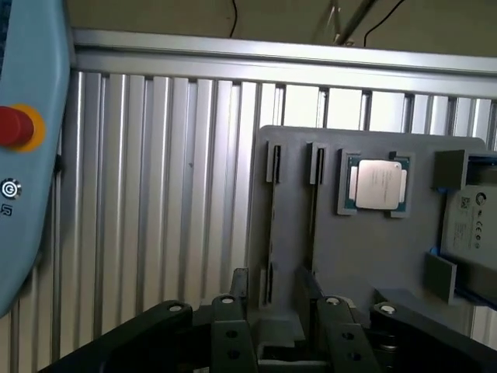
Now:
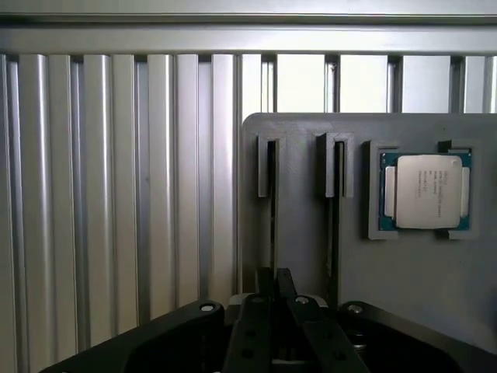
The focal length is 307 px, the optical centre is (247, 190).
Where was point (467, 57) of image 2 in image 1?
[416, 95]
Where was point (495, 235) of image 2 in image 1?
[423, 217]
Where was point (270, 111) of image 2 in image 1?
[278, 124]
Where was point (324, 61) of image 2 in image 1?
[318, 90]
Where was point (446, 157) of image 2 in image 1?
[391, 162]
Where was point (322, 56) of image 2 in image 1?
[317, 88]
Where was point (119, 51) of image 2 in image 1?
[179, 75]
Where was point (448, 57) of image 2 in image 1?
[403, 94]
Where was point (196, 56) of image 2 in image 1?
[230, 82]
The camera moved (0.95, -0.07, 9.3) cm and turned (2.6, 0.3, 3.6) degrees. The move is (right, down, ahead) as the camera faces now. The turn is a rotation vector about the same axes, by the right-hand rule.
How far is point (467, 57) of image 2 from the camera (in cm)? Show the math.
Same point in image 1: (416, 95)
Lens distortion: small
Corrected for the turn = (416, 95) rotated by (-2.6, -0.3, -3.6) degrees = (406, 100)
Disparity in x = 406 - 467 = -61 px
Pixels from centre = 406 - 247 = 159 px
Depth = (focal length · move right - pixels from centre · move ahead) / disparity = (307 · 0.95 - 159 · 9.3) / (-61) = (291.65 - 1478.7) / (-61) = -1187.05 / (-61) = 19.5 cm
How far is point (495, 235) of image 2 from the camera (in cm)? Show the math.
Same point in image 1: (423, 217)
Lens distortion: small
Corrected for the turn = (423, 217) rotated by (-2.6, -0.3, -3.6) degrees = (423, 220)
Disparity in x = 423 - 495 = -72 px
Pixels from centre = 423 - 247 = 176 px
Depth = (focal length · move right - pixels from centre · move ahead) / disparity = (307 · 0.95 - 176 · 9.3) / (-72) = (291.65 - 1636.8) / (-72) = -1345.15 / (-72) = 18.7 cm
